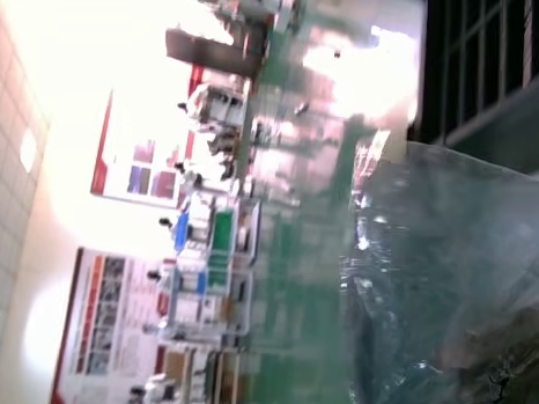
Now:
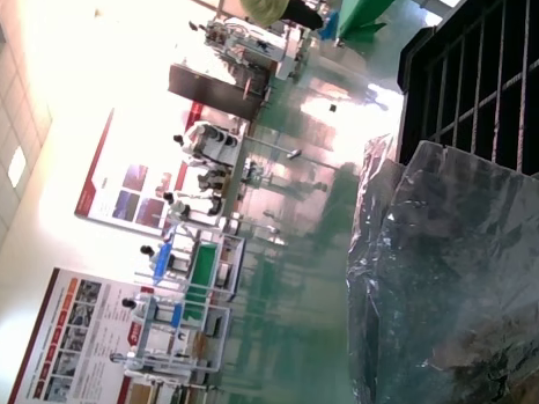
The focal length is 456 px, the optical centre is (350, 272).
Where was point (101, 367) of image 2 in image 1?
[135, 339]
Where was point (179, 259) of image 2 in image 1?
[198, 228]
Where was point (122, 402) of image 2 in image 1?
[159, 370]
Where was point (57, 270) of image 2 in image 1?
[81, 249]
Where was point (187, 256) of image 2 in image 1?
[205, 224]
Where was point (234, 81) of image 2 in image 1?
[231, 40]
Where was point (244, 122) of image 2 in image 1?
[247, 80]
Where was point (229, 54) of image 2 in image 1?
[224, 12]
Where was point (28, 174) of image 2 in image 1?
[40, 158]
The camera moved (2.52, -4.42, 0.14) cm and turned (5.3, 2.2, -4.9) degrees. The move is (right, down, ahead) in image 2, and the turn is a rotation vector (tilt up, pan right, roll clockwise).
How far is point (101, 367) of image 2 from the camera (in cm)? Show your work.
Same point in image 1: (135, 339)
Lens distortion: small
Corrected for the turn = (135, 339) rotated by (-5.3, -2.2, 4.9) degrees = (102, 364)
Shift in y = 364 - 367 = -3 px, too small to triangulate
Estimated depth: about 621.8 cm
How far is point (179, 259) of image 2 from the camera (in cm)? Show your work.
Same point in image 1: (198, 228)
Lens distortion: small
Corrected for the turn = (198, 228) rotated by (-5.3, -2.2, 4.9) degrees = (182, 256)
Shift in x = 182 - 179 = 3 px, too small to triangulate
Estimated depth: about 617.1 cm
